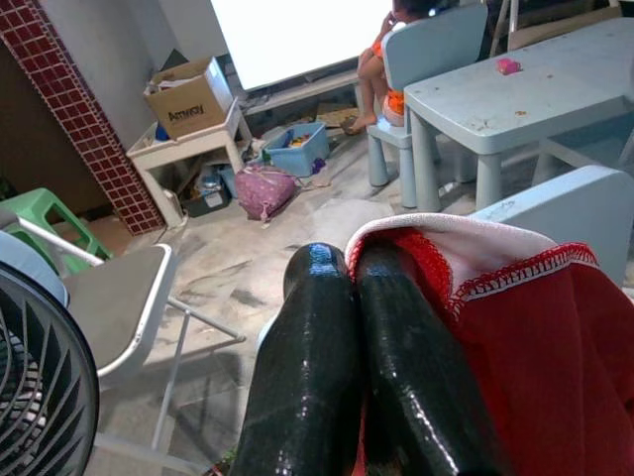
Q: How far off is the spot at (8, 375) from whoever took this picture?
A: Roughly 29 cm.
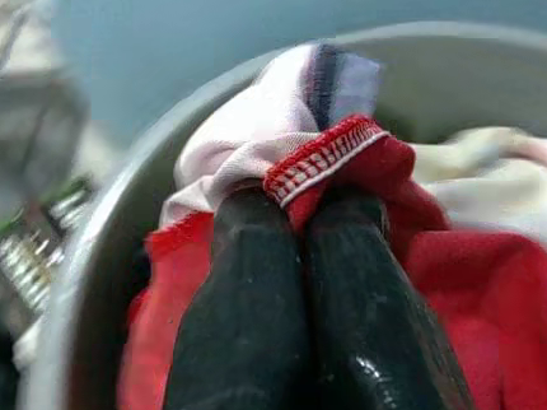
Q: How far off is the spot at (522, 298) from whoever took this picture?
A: Roughly 10 cm.
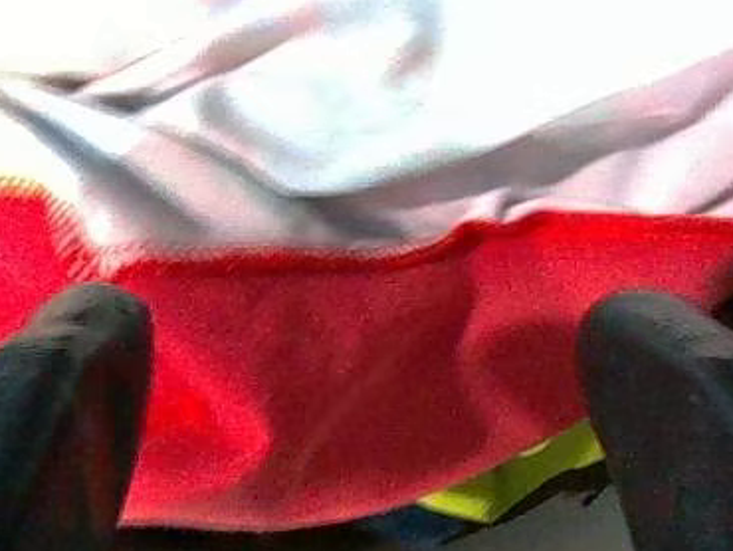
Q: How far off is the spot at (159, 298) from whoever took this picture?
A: Roughly 14 cm.
